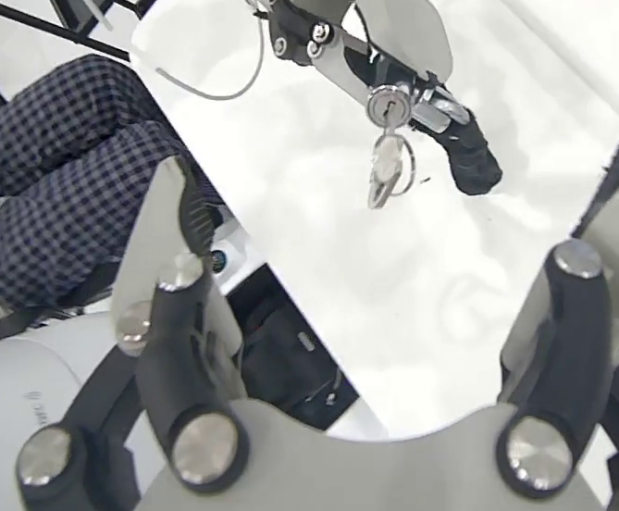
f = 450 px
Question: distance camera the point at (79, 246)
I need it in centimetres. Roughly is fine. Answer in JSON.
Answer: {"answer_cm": 85}

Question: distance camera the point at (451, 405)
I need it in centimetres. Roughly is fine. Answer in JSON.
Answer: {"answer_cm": 47}

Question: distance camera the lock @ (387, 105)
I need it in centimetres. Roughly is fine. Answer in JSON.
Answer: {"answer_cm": 16}

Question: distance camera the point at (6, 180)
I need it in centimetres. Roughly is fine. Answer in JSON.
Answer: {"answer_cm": 90}

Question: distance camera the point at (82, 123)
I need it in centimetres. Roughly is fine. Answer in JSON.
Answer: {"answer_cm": 87}

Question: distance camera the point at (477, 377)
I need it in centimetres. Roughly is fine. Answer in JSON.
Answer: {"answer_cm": 46}

